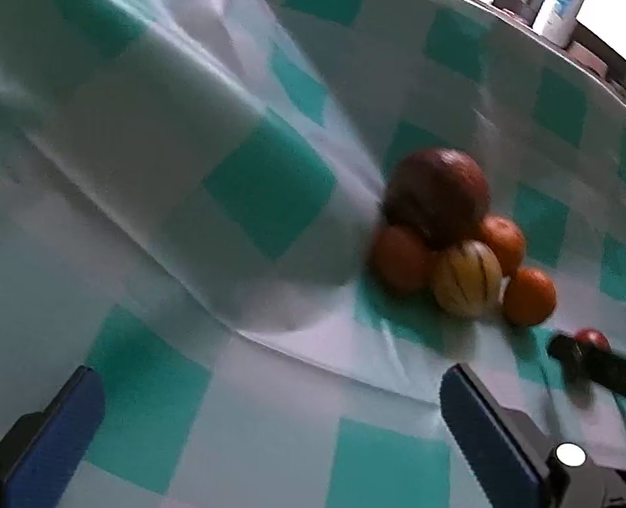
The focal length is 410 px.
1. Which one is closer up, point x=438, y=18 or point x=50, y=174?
point x=50, y=174
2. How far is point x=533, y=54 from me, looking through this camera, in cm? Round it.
29 centimetres
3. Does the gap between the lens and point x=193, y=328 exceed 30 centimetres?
no
